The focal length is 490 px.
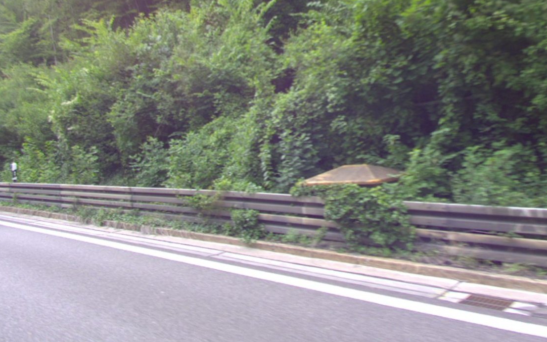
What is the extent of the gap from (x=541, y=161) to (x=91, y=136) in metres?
12.9

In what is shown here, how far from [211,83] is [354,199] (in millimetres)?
7757

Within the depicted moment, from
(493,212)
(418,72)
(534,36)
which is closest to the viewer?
(493,212)

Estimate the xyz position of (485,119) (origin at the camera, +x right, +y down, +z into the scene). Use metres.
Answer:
(3.44, -0.82, 7.76)

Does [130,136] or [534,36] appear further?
[130,136]

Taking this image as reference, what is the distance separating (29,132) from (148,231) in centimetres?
1286

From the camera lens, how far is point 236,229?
9038 millimetres

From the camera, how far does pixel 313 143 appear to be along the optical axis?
9.98m

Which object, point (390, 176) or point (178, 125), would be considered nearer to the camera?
point (390, 176)

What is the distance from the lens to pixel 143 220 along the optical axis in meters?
11.2

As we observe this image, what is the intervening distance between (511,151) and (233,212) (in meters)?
4.80

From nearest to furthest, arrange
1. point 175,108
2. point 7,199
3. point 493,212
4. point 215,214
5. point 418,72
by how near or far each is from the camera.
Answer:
point 493,212 → point 418,72 → point 215,214 → point 175,108 → point 7,199

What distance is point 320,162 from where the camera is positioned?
10.4 m

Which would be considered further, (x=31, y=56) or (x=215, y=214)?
(x=31, y=56)

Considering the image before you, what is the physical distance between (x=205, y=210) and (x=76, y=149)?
9295mm

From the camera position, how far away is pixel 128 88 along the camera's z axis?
15.8 meters

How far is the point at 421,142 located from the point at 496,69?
1.75 metres

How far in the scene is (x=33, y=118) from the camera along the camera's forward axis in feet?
69.1

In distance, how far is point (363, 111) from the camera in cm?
892

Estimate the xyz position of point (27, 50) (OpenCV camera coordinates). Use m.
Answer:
(-18.20, -8.72, 37.82)

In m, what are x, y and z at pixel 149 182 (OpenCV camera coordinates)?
(-3.27, 0.29, 13.42)

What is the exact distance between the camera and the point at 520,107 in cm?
744

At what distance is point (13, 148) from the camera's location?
887 inches
